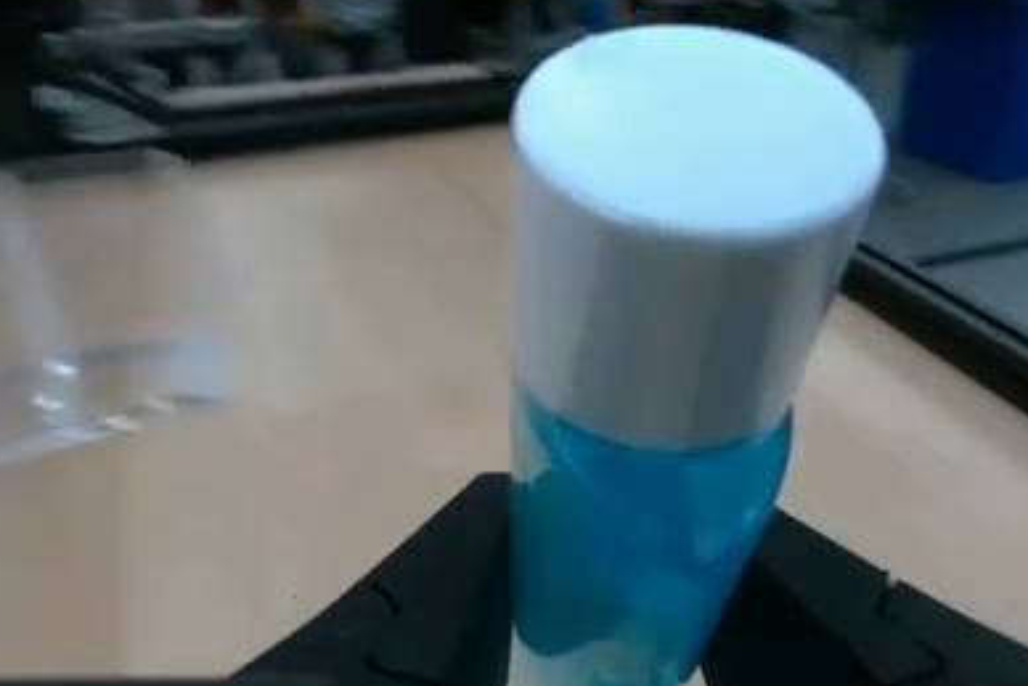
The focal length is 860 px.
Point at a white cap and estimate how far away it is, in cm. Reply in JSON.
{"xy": [700, 144], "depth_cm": 5.5}
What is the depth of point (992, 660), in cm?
6.1
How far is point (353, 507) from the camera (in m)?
0.277
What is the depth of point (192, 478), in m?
0.290
